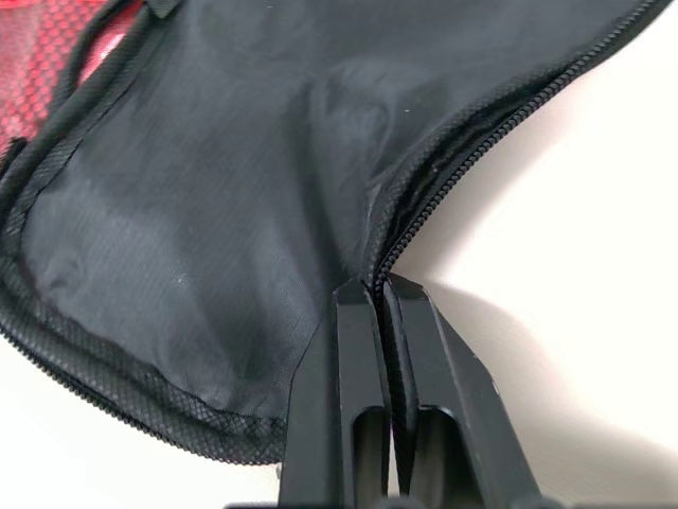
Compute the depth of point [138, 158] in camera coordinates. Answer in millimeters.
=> Roughly 118 millimeters.
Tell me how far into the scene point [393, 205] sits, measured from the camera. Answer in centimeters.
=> Roughly 9.2 centimeters.
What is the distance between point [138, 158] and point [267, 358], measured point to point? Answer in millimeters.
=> Roughly 69 millimeters.
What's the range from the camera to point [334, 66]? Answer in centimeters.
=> Roughly 11.9 centimeters.
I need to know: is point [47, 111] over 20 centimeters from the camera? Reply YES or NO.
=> NO.
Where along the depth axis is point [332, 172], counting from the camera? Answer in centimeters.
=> Roughly 10.7 centimeters.
